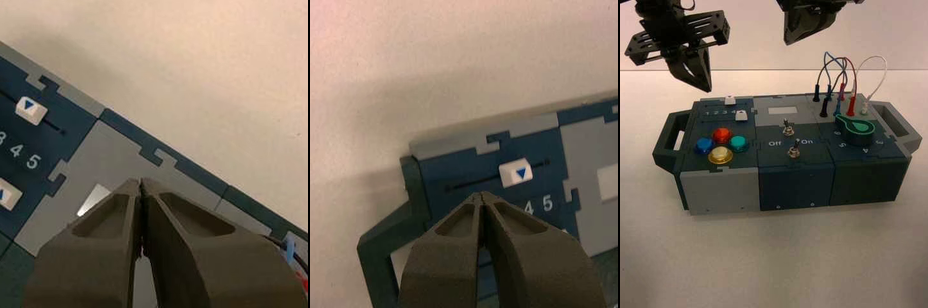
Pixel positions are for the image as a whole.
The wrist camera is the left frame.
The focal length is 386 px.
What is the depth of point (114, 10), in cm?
38.7
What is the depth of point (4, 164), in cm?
26.3
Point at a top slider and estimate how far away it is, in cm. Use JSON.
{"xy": [30, 108], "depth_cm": 26.1}
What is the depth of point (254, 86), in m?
0.358
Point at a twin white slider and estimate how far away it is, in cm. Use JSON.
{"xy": [5, 194], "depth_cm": 24.3}
